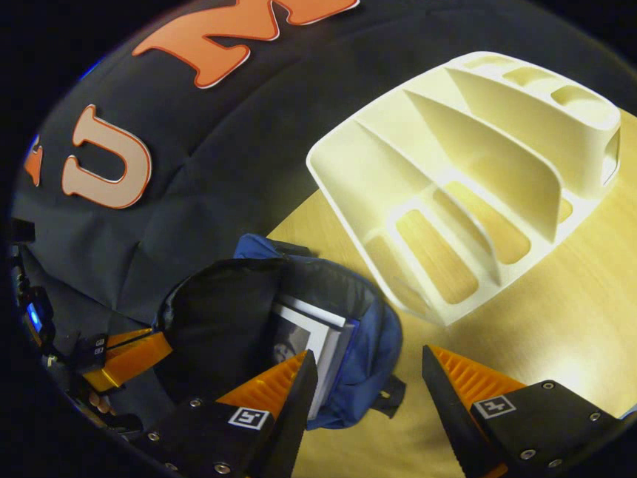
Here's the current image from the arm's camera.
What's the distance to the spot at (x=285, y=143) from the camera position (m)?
0.480 metres

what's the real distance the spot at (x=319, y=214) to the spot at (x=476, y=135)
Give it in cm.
40.5 centimetres

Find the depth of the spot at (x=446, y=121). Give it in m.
0.226 metres

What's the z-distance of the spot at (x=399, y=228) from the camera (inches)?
14.1 inches

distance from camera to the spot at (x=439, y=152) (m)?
0.308 metres

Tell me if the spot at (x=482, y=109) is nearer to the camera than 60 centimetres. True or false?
True

